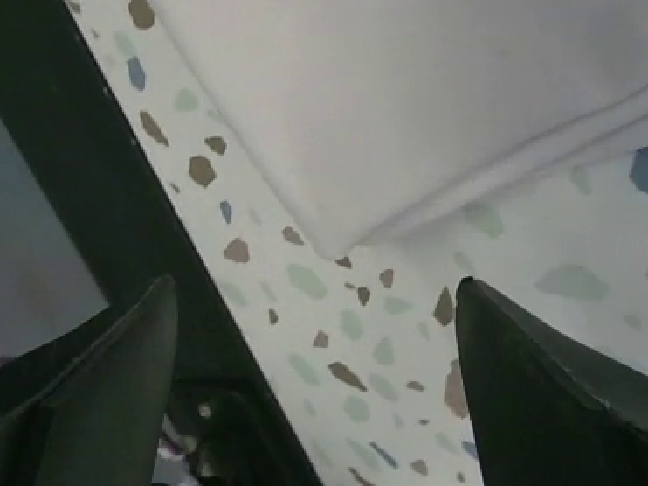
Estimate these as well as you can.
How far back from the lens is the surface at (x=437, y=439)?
0.292 m
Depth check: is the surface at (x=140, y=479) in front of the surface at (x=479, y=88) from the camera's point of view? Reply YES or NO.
YES
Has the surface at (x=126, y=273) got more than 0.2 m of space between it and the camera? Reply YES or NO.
YES
